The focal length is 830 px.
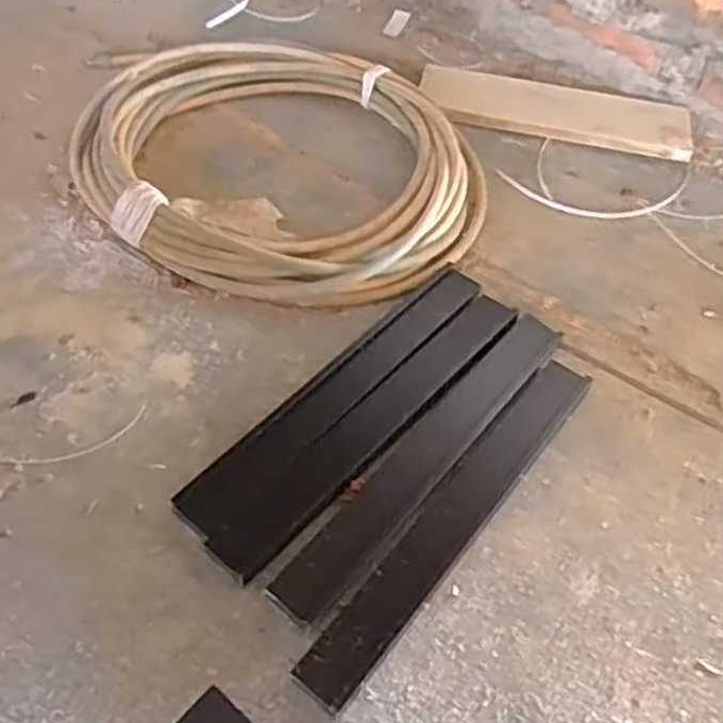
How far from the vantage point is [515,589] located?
0.673m

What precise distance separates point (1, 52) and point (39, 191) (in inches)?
10.46

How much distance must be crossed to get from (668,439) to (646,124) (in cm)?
45.6

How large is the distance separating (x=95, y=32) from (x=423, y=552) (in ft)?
2.645

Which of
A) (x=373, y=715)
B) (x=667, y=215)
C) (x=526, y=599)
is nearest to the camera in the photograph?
(x=373, y=715)

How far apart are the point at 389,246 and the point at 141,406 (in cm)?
29.6

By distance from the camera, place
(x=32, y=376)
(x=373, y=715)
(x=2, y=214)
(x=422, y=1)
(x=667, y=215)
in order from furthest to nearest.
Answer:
(x=422, y=1) → (x=667, y=215) → (x=2, y=214) → (x=32, y=376) → (x=373, y=715)

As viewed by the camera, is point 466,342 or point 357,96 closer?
point 466,342

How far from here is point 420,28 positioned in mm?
1168

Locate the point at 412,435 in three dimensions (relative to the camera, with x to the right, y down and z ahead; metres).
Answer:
(0.044, 0.065, 0.735)

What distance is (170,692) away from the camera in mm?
600

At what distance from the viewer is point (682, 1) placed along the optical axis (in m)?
1.024

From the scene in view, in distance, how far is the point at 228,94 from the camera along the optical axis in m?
1.008

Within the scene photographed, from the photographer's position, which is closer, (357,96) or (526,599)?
(526,599)

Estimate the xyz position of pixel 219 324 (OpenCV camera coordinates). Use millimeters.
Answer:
(-140, -37, 813)

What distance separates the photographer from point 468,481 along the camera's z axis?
27.92 inches

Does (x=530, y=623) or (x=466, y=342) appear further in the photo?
(x=466, y=342)

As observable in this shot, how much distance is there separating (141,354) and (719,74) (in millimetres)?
811

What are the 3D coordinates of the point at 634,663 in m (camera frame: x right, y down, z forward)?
(0.207, 0.229, 0.645)

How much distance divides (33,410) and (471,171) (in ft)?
1.740

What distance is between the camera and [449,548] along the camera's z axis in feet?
2.205

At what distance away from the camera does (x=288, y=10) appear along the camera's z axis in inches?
45.18

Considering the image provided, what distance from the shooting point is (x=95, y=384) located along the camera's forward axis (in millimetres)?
753
